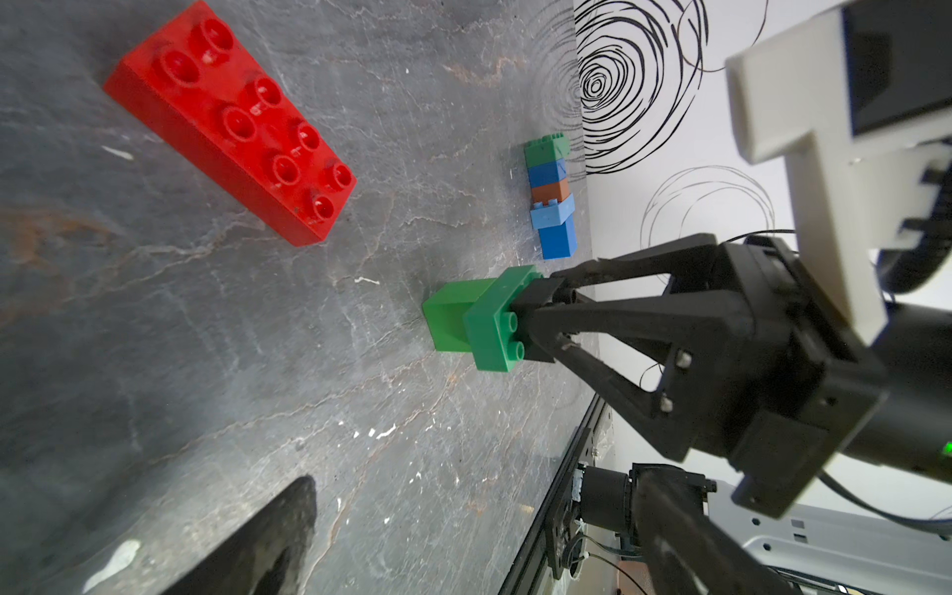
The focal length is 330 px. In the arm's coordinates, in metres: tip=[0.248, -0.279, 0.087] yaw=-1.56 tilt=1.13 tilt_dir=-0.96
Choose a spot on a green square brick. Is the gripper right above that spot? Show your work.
Green square brick: pixel (487, 319)
Where the gripper would land: (303, 442)
Offset right in the image ≈ 0.060 m
Offset up in the image ≈ 0.046 m
Image right, in the arm's axes = (cos(yaw), sin(yaw)) = (cos(-1.56), sin(-1.56)) = (0.011, -1.000)
Image up, in the arm's axes = (-sin(yaw), cos(yaw)) = (1.000, 0.011)
Move = offset right × image right + offset up × image up = 0.060 × (0.011, -1.000) + 0.046 × (1.000, 0.011) = (0.047, -0.059) m
Goal = tip + move = (0.248, -0.279) + (0.047, -0.059) = (0.295, -0.338) m
Distance to move = √(0.047² + (-0.059)²) = 0.075 m
Lined up (within 0.02 m)? 0.075 ≥ 0.02, so no
